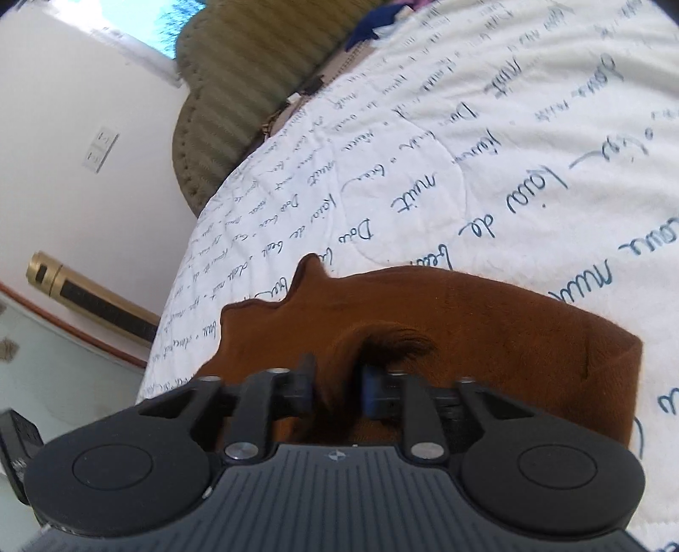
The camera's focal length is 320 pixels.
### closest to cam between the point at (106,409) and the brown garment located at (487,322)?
Of the two, the point at (106,409) and the brown garment located at (487,322), the one nearest the camera is the brown garment located at (487,322).

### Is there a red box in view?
No.

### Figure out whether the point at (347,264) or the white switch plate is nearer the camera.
Comparing how far the white switch plate and the point at (347,264) are from the camera, the nearer is the point at (347,264).

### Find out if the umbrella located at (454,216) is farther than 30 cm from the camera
I don't see the umbrella anywhere in the frame.

